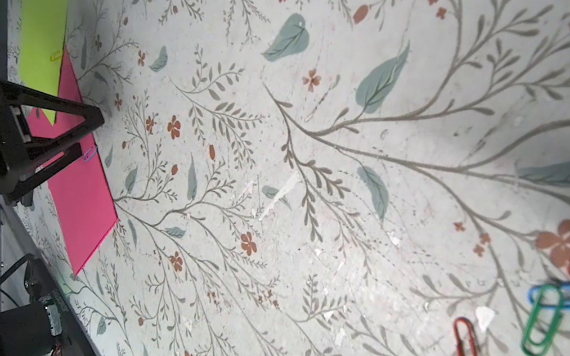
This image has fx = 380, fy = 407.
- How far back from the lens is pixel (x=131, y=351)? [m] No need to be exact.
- The camera is 0.36 m from pixel (x=131, y=351).
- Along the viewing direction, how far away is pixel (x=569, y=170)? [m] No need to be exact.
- Roughly 0.12 m.
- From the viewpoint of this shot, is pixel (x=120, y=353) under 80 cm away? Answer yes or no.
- yes
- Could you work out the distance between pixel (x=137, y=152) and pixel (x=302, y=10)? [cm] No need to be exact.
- Close to 20 cm.
